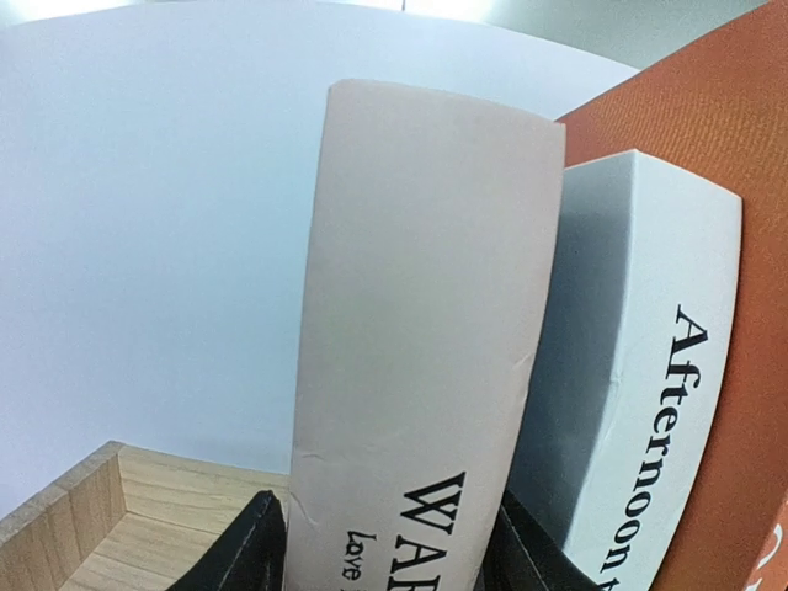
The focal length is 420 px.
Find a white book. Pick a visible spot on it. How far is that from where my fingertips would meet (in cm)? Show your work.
Where the fingertips would meet: at (382, 512), depth ≈ 9.3 cm
White book: at (438, 191), depth ≈ 6.0 cm
Ahead = object depth - fingertip depth = 6.0 - 9.3 = -3.3 cm
Right of the fingertips ≈ 0.8 cm
Down from the fingertips ≈ -6.7 cm
Straight-line distance = √(ahead² + right² + down²) = √((-3.3)² + 0.8² + (-6.7)²) = 7.5 cm
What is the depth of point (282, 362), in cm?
41.4
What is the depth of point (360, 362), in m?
0.064
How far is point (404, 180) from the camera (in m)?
0.060
